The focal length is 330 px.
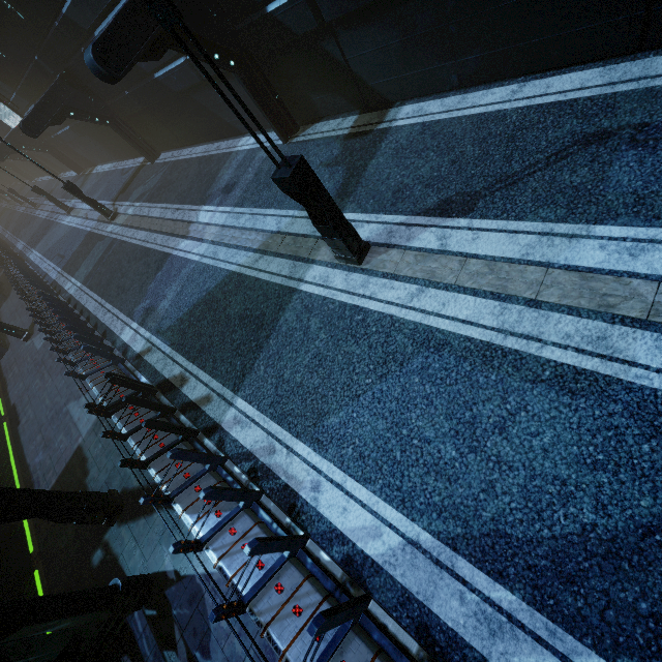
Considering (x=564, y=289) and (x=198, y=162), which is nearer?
(x=564, y=289)

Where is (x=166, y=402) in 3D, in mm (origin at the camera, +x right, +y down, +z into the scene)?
(-4252, 1853, 8531)

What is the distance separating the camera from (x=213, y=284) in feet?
32.4

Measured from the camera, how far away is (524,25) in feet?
20.4

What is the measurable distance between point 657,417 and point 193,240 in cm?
1269

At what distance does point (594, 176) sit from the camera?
529 cm

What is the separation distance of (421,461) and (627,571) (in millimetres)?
2285

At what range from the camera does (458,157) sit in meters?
6.98

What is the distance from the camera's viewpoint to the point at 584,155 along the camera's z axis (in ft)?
18.1

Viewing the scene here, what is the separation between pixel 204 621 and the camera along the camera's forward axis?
17.9 ft

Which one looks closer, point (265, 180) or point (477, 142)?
point (477, 142)

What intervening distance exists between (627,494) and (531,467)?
898 mm

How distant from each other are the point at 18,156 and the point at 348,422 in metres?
49.8

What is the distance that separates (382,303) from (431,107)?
5.51 m

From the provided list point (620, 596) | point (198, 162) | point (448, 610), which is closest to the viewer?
point (620, 596)

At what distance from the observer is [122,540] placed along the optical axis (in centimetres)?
726

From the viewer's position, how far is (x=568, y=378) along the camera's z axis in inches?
170

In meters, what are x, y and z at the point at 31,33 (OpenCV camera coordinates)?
(-13.34, -13.24, 14.74)

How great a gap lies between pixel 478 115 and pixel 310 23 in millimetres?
4631

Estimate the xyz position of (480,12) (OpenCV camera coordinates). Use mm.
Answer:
(2880, -6130, 6379)

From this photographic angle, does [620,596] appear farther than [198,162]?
No

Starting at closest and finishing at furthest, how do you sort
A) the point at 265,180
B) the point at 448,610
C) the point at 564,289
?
the point at 448,610, the point at 564,289, the point at 265,180

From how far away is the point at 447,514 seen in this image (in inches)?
171
